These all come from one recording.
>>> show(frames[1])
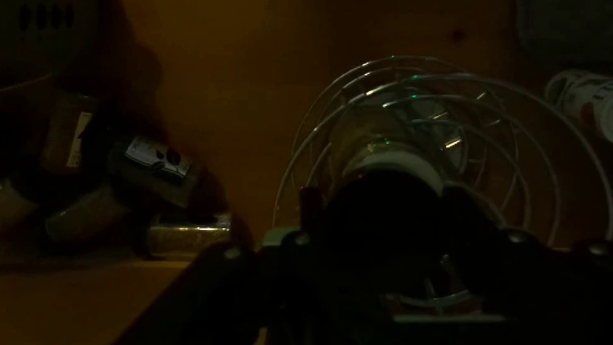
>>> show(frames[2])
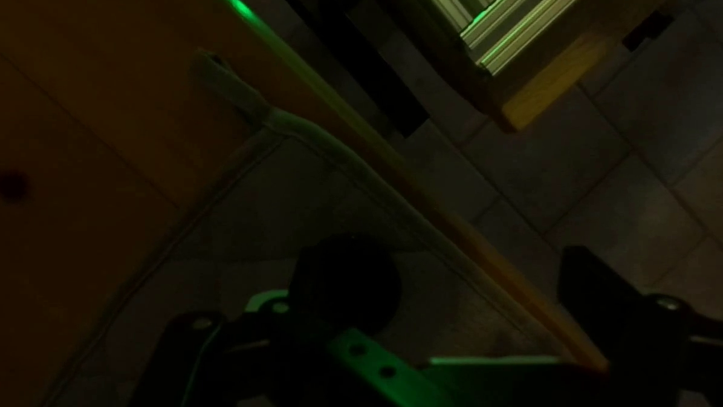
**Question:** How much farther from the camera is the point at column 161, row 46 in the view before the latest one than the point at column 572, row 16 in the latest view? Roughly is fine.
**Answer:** 0.07 metres

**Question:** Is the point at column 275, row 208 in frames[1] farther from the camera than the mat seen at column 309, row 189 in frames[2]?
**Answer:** Yep

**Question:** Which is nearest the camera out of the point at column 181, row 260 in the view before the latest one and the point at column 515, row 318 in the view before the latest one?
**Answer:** The point at column 515, row 318 in the view before the latest one

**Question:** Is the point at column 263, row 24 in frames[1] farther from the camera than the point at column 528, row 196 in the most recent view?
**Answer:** Nope

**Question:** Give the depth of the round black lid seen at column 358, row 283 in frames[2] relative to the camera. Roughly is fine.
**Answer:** ~0.20 metres

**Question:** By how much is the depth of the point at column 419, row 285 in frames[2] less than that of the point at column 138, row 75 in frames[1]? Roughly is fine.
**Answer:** 0.20 metres

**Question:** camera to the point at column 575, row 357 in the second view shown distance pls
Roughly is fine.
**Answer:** ~0.22 metres

